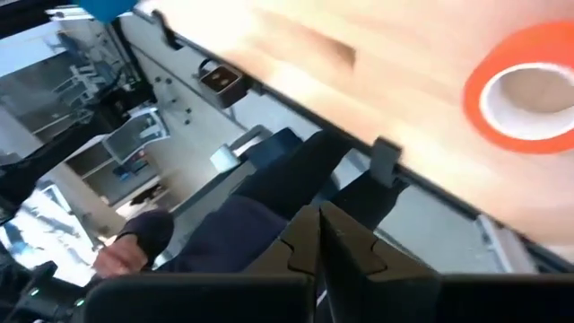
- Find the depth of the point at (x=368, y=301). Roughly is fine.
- Somewhere near 6cm.
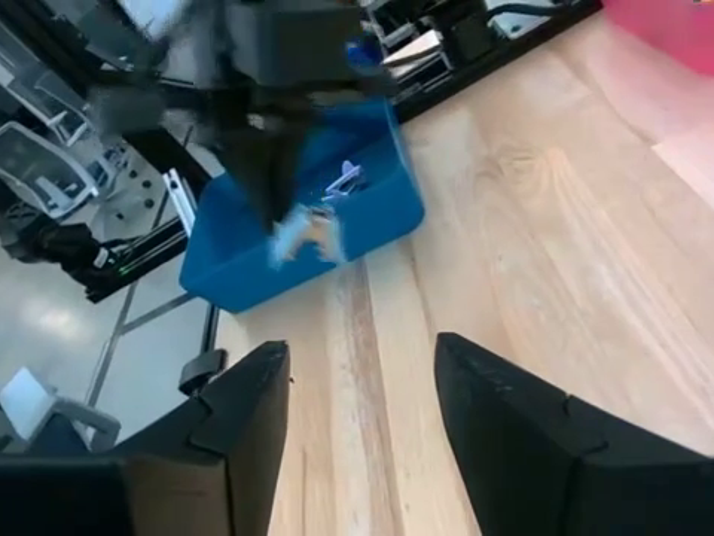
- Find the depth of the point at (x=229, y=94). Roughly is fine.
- Somewhere near 25cm.
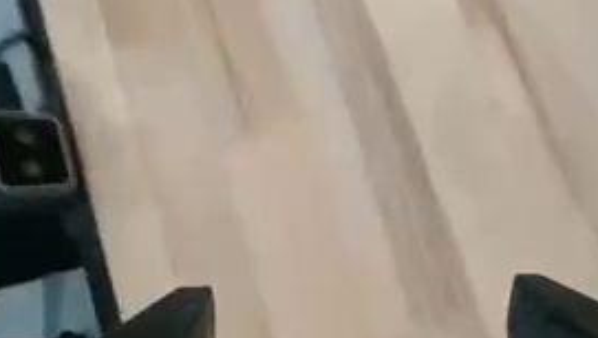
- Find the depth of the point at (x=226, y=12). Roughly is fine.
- Somewhere near 33cm.
